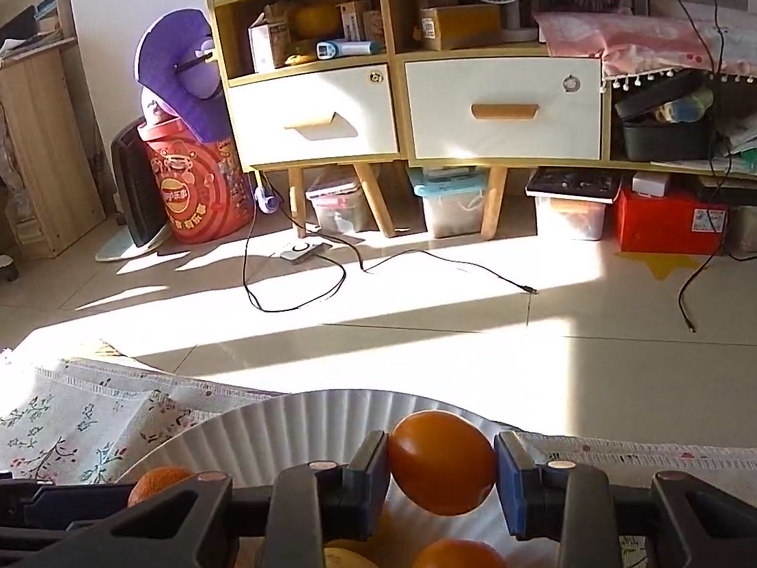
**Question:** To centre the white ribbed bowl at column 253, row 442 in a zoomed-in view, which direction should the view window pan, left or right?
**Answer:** left

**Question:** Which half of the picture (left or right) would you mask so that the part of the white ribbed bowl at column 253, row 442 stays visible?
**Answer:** right

